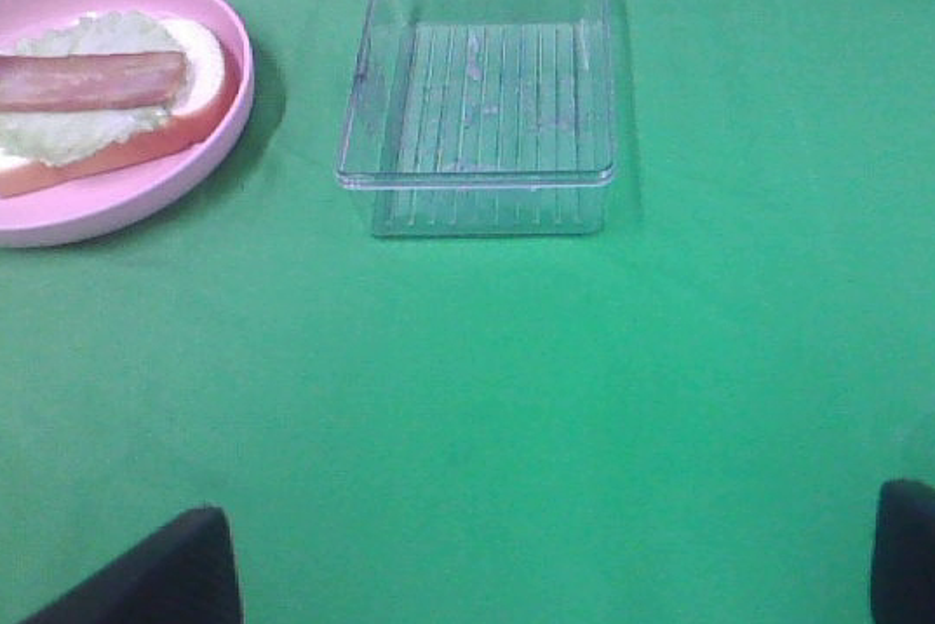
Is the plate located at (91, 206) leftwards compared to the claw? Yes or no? Yes
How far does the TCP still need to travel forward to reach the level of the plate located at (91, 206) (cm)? 35.3 cm.
